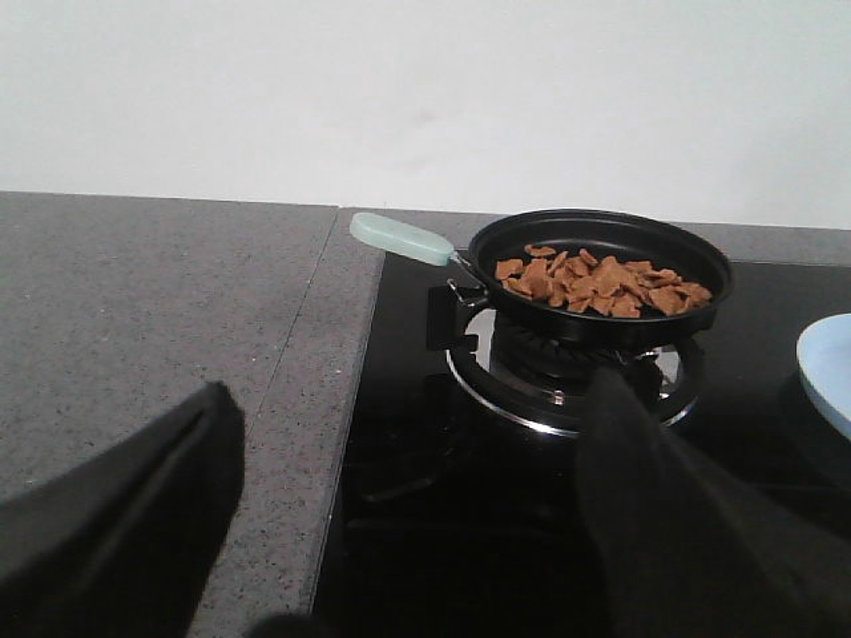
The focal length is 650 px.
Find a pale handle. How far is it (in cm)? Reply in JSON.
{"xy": [386, 233], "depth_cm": 38.4}
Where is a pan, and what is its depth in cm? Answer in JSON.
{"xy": [625, 235], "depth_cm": 49.1}
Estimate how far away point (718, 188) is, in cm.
69.5
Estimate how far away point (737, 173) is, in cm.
68.5
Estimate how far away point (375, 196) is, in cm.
71.5
